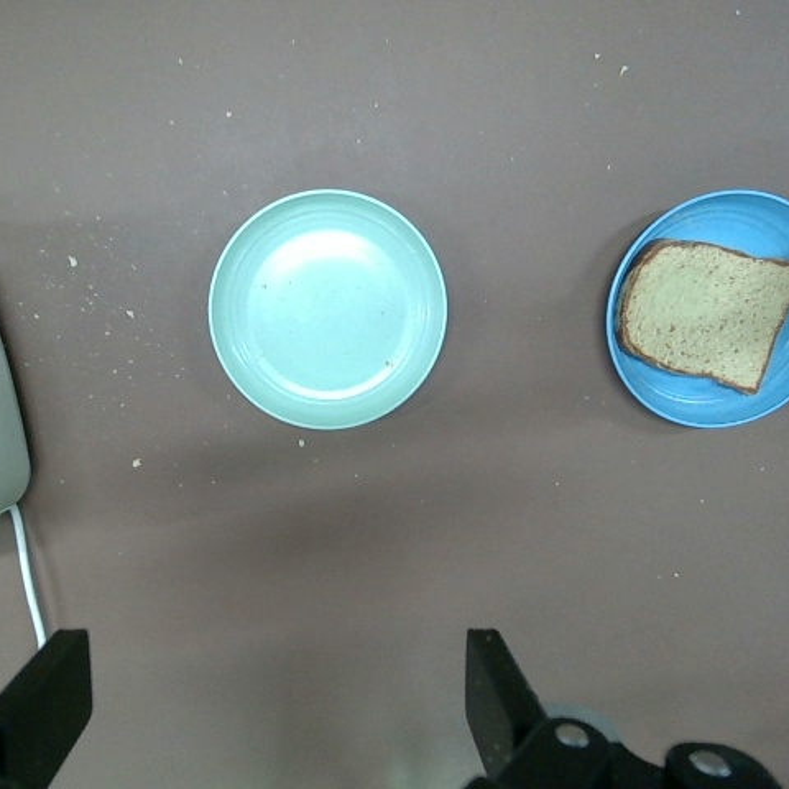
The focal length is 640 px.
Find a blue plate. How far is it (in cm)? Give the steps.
Location: (755, 222)
Endpoints: (724, 191), (724, 426)
Size in the image = 426 - 191 = 235 px
Physical size ≈ 19.9 cm
Distance = focal length × physical size / size in the image = 640 × 19.9 / 235 = 54.2 cm
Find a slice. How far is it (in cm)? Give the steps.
Location: (704, 308)
Endpoints: (625, 285), (780, 330)
Size in the image = √((780 - 625)² + (330 - 285)²) = 161 px
Physical size ≈ 13.8 cm
Distance = focal length × physical size / size in the image = 640 × 13.8 / 161 = 54.9 cm
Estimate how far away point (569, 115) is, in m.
0.522
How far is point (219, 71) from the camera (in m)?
0.515
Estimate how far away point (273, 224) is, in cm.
52.5
